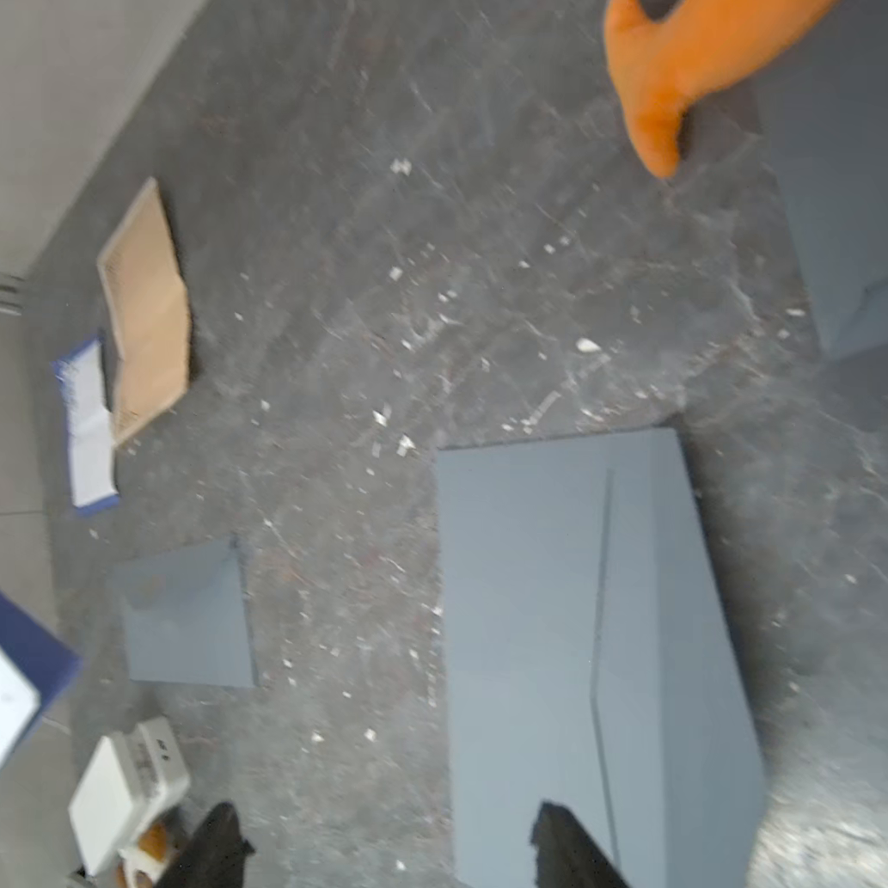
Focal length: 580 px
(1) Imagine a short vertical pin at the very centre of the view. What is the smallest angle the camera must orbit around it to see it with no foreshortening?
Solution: 54 degrees
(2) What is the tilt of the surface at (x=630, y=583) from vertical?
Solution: 89 degrees
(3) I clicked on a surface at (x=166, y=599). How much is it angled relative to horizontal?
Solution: 1 degree
